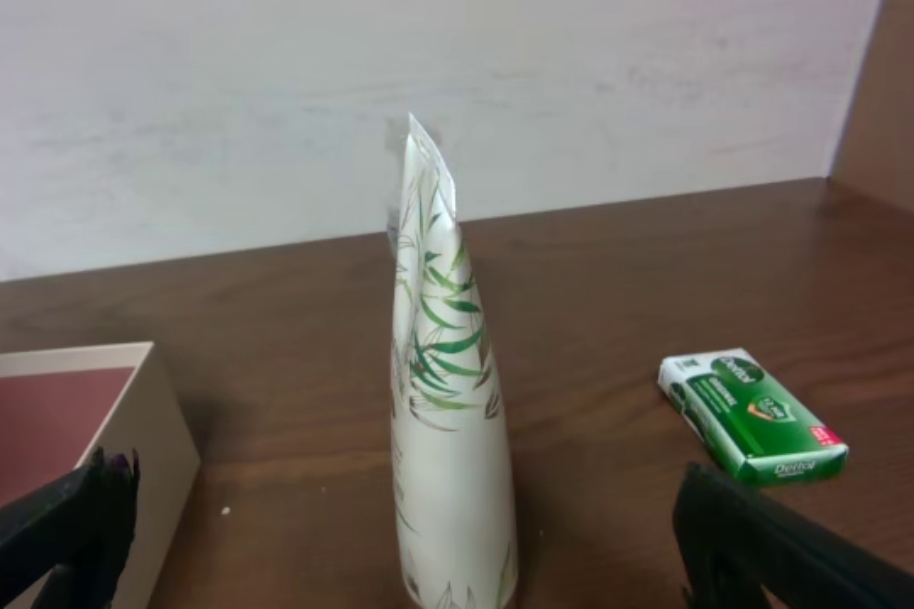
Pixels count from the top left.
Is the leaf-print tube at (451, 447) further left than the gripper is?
nope
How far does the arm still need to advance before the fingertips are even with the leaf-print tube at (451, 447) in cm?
About 6.9 cm.
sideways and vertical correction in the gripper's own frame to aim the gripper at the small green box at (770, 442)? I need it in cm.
You'd move 18.4 cm right and 10.7 cm down.
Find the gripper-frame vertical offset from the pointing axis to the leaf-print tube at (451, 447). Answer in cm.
Go 4.4 cm down.
